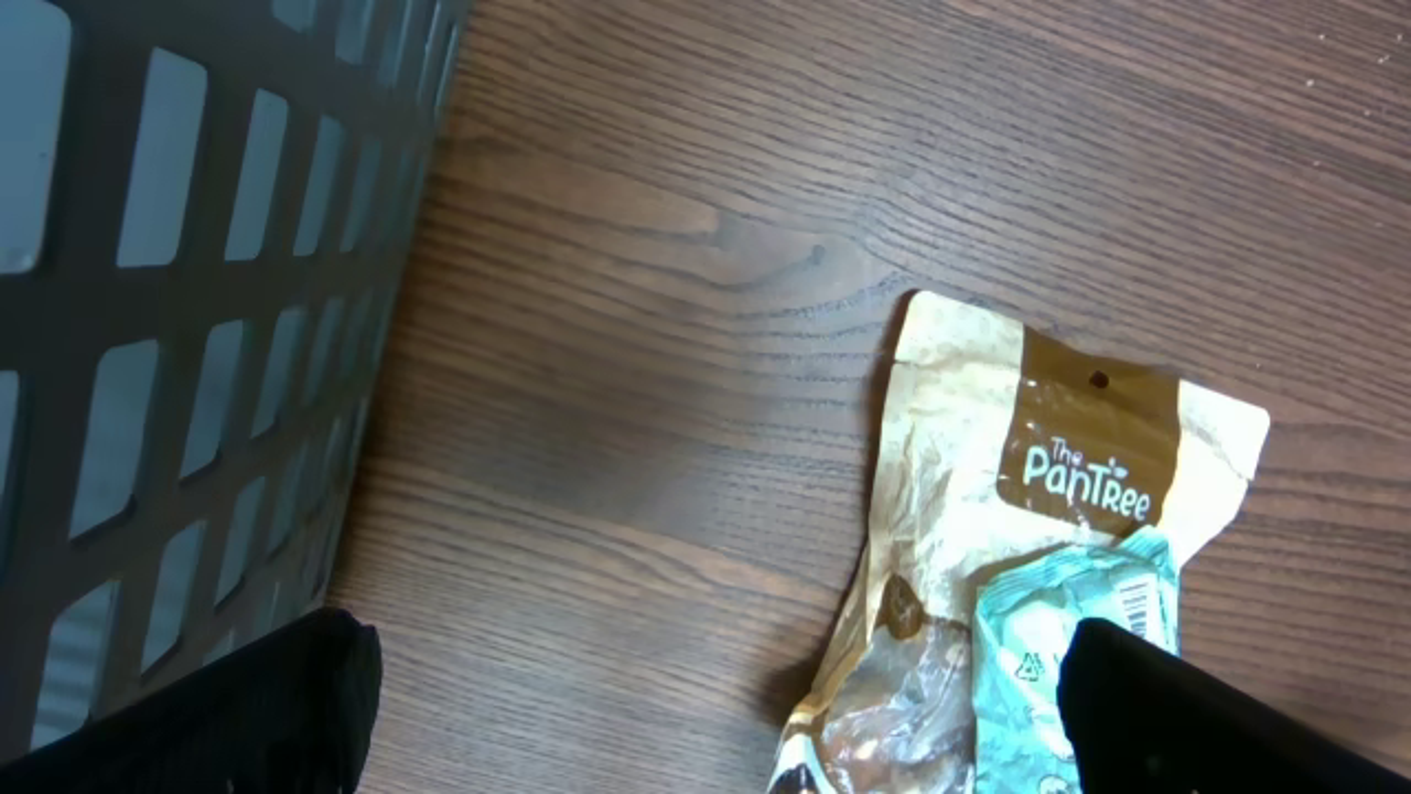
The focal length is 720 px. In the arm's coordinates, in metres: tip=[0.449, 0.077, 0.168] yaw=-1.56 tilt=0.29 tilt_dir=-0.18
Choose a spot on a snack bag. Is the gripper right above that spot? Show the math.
Snack bag: at (1054, 448)
Going straight down, the gripper lands at: (681, 409)
Error right in the picture: about 0.129 m
Error up in the picture: about -0.008 m
Picture right, in the arm's axes = (cos(yaw), sin(yaw)) = (cos(-1.56), sin(-1.56)) = (0.011, -1.000)
Picture up, in the arm's axes = (-sin(yaw), cos(yaw)) = (1.000, 0.011)
Move = error right * picture right + error up * picture up = 0.129 * (0.011, -1.000) + (-0.008) * (1.000, 0.011) = (-0.007, -0.129) m
New position = tip + move = (0.449, 0.077) + (-0.007, -0.129) = (0.442, -0.052) m
Length of the move = sqrt((-0.007)^2 + (-0.129)^2) = 0.129 m
Lined up (within 0.02 m)? 0.129 >= 0.02, so no
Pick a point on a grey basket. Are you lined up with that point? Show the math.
Grey basket: at (217, 122)
Going straight down, the gripper lands at: (681, 409)
Error right in the picture: about -0.071 m
Error up in the picture: about 0.071 m
Picture right, in the arm's axes = (cos(yaw), sin(yaw)) = (cos(-1.56), sin(-1.56)) = (0.011, -1.000)
Picture up, in the arm's axes = (-sin(yaw), cos(yaw)) = (1.000, 0.011)
Move = error right * picture right + error up * picture up = -0.071 * (0.011, -1.000) + 0.071 * (1.000, 0.011) = (0.070, 0.072) m
New position = tip + move = (0.449, 0.077) + (0.070, 0.072) = (0.519, 0.149) m
Length of the move = sqrt(0.070^2 + 0.072^2) = 0.100 m
Lined up (within 0.02 m)? 0.100 >= 0.02, so no
